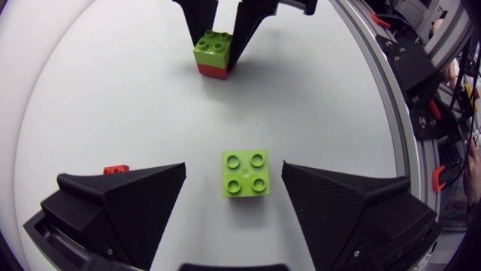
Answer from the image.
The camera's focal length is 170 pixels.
Which would a tape measure from the camera show a smaller reading for, the red duplo brick at column 218, row 72 or the green brick at column 244, row 162? the green brick
Measuring in pixels up from the bottom edge of the photo, is the red duplo brick at column 218, row 72 at a lesser height than the green brick at column 244, row 162? no
Scanning upward from the bottom edge of the image, which of the green brick at column 244, row 162 or the red duplo brick at column 218, row 72 do you hit last? the red duplo brick
